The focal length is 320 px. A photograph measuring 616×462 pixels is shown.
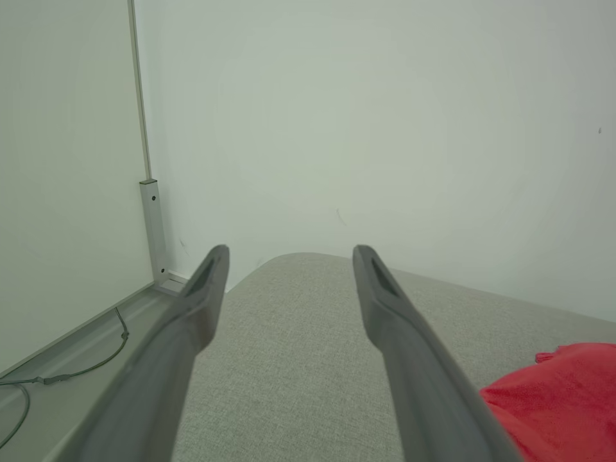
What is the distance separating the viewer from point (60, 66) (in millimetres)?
503

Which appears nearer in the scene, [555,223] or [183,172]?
[555,223]

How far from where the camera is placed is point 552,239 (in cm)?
51.8

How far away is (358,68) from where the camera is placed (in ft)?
1.755

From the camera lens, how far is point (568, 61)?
43.8cm

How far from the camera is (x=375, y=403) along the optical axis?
25.3 cm

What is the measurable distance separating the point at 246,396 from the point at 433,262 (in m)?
0.449

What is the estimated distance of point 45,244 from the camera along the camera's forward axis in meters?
0.548

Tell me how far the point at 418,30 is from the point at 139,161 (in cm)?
62.4

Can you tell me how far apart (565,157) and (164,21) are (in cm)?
78.7

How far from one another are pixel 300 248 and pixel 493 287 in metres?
0.369

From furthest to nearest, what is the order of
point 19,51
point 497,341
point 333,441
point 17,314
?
point 17,314 > point 19,51 > point 497,341 > point 333,441

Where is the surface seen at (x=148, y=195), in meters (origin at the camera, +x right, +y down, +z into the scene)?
(-0.381, -0.085, 0.724)

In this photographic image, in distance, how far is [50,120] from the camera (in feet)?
1.669

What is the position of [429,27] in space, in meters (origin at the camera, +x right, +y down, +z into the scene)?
(0.189, -0.315, 0.481)

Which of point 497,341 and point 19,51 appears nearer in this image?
point 497,341

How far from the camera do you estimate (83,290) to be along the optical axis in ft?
2.102

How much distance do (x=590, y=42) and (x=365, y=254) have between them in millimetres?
558

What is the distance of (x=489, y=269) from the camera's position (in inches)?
22.34

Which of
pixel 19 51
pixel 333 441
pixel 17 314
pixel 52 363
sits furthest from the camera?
pixel 52 363

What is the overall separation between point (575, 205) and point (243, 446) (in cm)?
56.4

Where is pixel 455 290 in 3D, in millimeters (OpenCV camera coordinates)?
(198, 80, 435)

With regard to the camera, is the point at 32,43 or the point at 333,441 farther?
the point at 32,43
